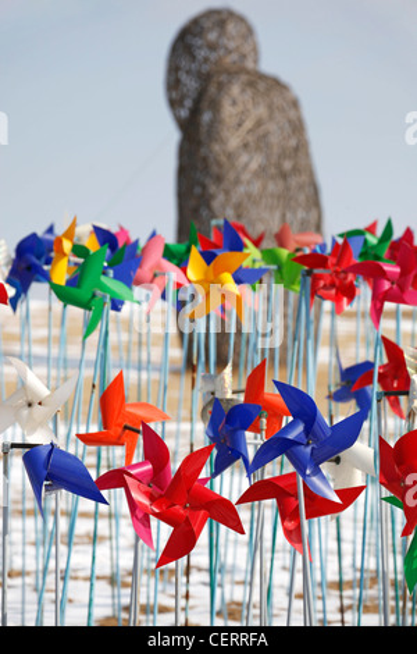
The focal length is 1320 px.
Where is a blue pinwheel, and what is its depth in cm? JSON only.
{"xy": [309, 440], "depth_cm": 300.3}
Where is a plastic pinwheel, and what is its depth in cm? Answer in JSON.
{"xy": [142, 476], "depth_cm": 306.8}
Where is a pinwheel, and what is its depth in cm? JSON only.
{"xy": [291, 504], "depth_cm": 309.8}
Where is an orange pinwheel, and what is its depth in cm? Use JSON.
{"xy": [121, 419], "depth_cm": 334.4}
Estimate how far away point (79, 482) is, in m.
2.952
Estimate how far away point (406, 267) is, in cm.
408.4
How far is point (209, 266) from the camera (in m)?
4.101
